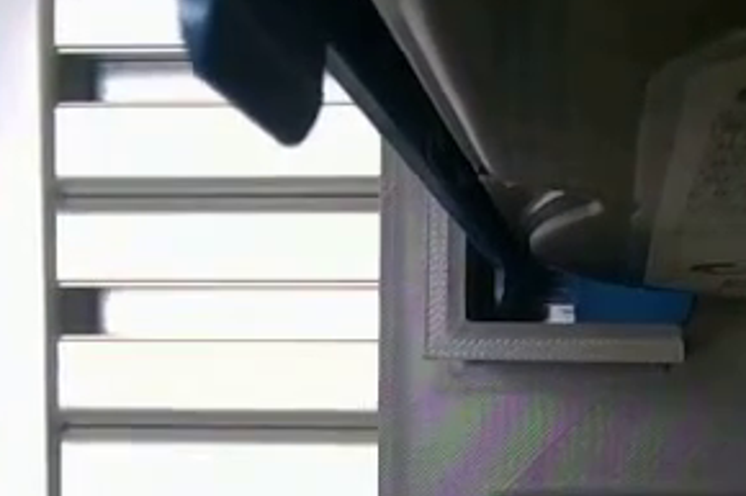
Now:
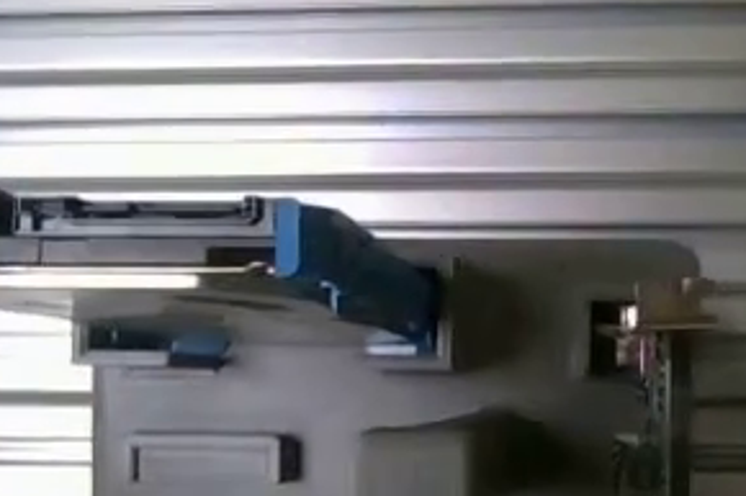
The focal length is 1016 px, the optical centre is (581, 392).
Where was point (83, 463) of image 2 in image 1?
out of view
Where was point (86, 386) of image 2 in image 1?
[351, 401]
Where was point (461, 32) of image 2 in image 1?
out of view
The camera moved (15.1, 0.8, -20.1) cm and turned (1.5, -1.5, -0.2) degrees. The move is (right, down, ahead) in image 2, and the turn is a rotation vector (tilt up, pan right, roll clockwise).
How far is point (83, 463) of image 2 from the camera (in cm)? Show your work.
Match in image 1: out of view, so can't triangulate
Estimated depth: about 37.8 cm
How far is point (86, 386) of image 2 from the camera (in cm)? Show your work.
Match in image 1: (351, 401)
Lens distortion: small
Without the rotation = (351, 401) rotated by (-1.5, 1.5, 0.2) degrees = (379, 427)
Parallax in x = 379 - 86 = 293 px
Pixels from centre = 379 - 581 = -202 px
Depth = (focal length * move right - pixels from centre * move ahead) / parallax = (1016 * 15.1 - (-202) * (-20.1)) / 293 = (15341.6 - 4060.2) / 293 = 11281.4 / 293 = 38.5 cm
